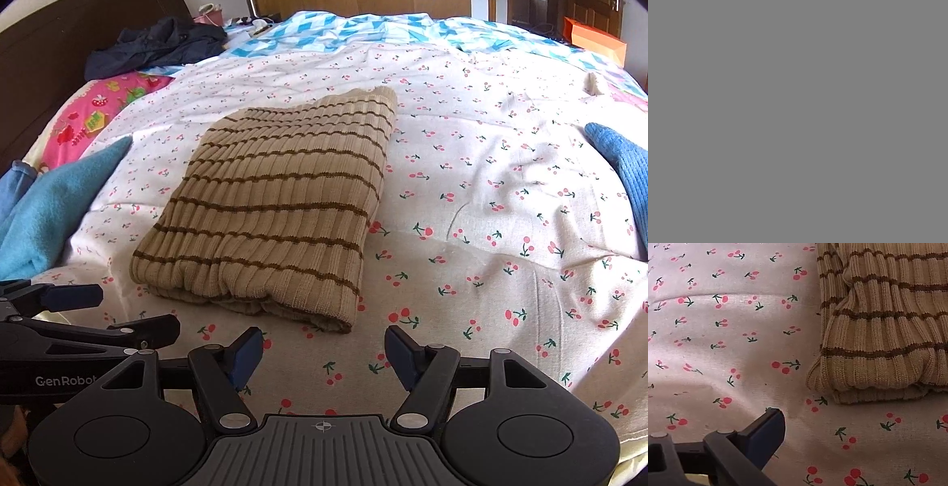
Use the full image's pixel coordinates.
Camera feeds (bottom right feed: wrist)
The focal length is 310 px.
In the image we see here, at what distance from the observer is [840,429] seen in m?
0.181

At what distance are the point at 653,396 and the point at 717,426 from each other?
0.060m

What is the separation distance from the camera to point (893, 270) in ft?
0.629

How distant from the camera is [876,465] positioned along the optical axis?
0.168m

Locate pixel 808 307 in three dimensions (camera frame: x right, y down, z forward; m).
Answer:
(0.008, -0.046, 0.248)

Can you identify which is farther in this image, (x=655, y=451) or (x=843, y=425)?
(x=843, y=425)

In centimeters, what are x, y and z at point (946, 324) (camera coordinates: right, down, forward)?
(9.1, -2.5, 17.2)

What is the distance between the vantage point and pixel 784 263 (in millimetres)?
283

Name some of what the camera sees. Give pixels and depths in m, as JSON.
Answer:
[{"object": "cherry-print sheet", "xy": [719, 304], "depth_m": 0.260}]

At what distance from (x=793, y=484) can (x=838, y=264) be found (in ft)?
0.493

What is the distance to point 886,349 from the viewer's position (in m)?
0.166

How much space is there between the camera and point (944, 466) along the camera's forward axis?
6.24 inches

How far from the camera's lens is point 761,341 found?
0.224 m

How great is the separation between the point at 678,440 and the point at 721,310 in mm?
124

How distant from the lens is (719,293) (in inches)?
10.62

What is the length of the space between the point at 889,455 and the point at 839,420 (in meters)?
0.037

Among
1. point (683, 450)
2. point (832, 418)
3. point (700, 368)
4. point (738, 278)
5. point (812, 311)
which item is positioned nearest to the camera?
point (683, 450)

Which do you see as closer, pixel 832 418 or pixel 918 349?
pixel 918 349
